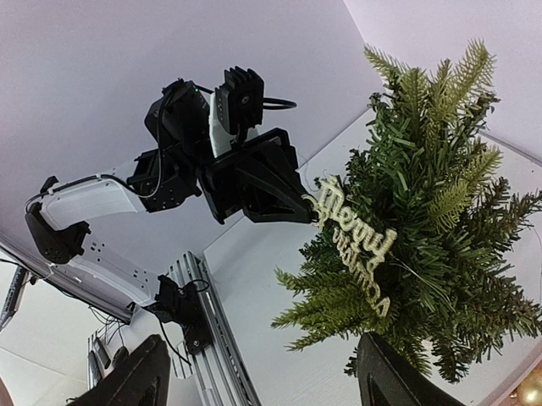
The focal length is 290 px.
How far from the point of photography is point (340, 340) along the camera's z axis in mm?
457

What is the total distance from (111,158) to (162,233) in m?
0.249

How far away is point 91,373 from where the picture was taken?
0.743 m

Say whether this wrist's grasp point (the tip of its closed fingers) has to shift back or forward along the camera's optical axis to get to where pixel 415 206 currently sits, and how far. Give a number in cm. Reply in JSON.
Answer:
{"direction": "forward", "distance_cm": 7.1}

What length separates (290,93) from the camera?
67.5 cm

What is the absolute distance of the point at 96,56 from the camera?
470 mm

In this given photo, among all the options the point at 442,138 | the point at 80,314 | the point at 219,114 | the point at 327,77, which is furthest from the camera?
the point at 80,314

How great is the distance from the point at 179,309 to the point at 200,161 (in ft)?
1.405

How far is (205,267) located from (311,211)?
0.604 meters

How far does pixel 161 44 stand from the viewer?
0.512 m

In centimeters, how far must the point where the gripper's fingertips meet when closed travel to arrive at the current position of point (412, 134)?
14.2

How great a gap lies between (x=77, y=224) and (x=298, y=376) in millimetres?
471

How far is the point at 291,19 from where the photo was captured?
0.577 m

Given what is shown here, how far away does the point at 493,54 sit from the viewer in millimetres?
356

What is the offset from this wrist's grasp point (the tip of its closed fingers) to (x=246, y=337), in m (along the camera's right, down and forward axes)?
(-0.038, 0.227, 0.472)

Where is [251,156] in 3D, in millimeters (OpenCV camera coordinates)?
(-13, -43, 262)

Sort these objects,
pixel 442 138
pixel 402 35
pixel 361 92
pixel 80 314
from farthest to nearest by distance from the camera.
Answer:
pixel 80 314, pixel 361 92, pixel 402 35, pixel 442 138

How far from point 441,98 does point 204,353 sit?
0.643 m

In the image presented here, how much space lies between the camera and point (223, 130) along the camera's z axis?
255mm

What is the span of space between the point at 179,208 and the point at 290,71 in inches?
17.24

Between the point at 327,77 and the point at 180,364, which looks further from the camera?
the point at 327,77

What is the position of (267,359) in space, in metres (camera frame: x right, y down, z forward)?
(0.004, 0.302, 0.510)

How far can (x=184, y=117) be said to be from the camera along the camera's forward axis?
0.289 meters

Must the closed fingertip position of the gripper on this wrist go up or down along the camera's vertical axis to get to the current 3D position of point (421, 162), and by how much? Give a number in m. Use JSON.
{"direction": "up", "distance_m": 0.077}

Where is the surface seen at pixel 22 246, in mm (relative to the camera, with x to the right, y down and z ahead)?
(-648, 115, 585)

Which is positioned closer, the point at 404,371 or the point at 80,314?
the point at 404,371
